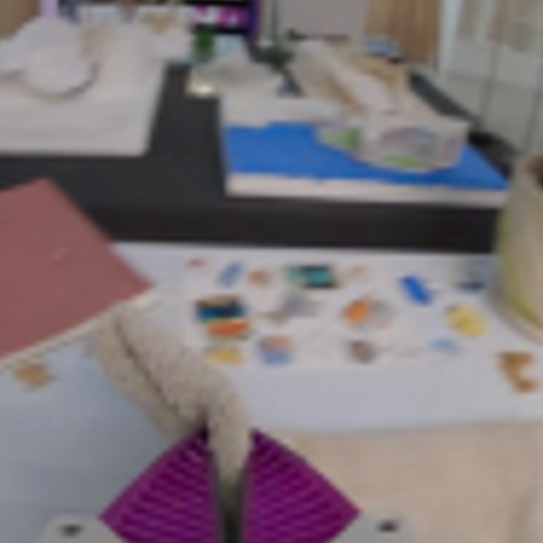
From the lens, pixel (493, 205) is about 74 centimetres away.
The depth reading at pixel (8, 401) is 34 centimetres.
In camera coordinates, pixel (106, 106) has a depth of 77 centimetres.
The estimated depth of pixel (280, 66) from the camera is 132 centimetres.
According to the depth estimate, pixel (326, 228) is 69 centimetres from the camera.
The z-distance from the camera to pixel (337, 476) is 31 centimetres.
